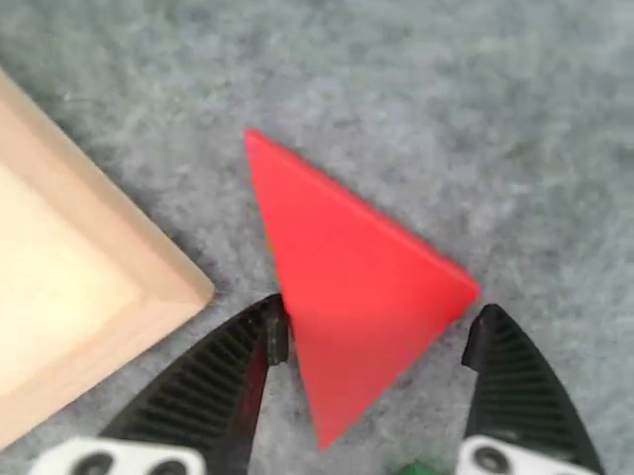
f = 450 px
Measured in 3D, the distance from pixel (294, 441) to the red triangle located at (358, 296) is 6.4 cm.
From the camera's viewpoint, the farther of pixel (354, 432) and the red triangle located at (358, 296) is pixel (354, 432).
Measured from the camera, pixel (225, 132) is 10.0 cm away.
Between pixel (88, 414) and pixel (504, 169), the one that lies farther from the camera is pixel (88, 414).
The distance of pixel (225, 132) from pixel (354, 432) is about 10.1 cm.
The direct distance between pixel (173, 276) and pixel (422, 361) works out to 7.4 cm.
Of pixel (422, 361) and pixel (173, 276), the camera is closer to pixel (173, 276).
Judging by eye, pixel (294, 441) is 14.3 cm from the camera.
